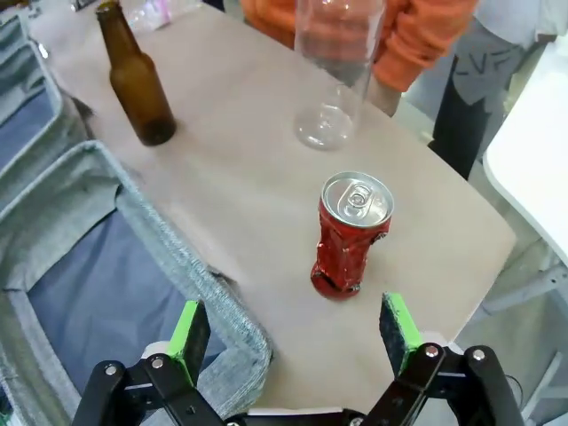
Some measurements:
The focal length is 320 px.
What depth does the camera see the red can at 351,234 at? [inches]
Depth: 8.3 in.
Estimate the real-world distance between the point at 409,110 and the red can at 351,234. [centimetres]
Best guess: 169.4 cm.
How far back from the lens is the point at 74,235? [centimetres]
Somewhere near 31.6 cm.
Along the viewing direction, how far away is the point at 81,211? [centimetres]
Around 32.2 cm.
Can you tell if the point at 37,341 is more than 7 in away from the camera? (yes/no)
yes
